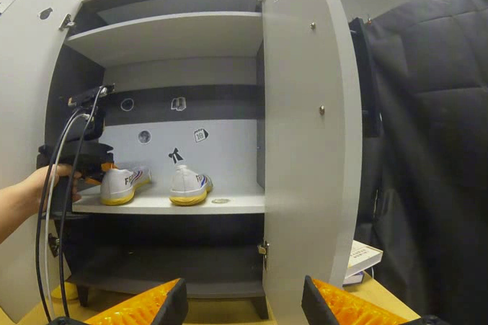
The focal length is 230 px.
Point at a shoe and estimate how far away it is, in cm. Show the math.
Location: (191, 185)
Endpoints: (172, 181), (206, 194)
Apparent size = sqrt((206 - 172)^2 + (194 - 181)^2) = 36 px
Actual size ≈ 6.5 cm
Depth = focal length * actual size / apparent size = 230 * 6.5 / 36 = 41.5 cm
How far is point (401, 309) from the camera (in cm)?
42.1
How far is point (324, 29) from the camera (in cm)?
13.7
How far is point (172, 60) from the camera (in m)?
0.574
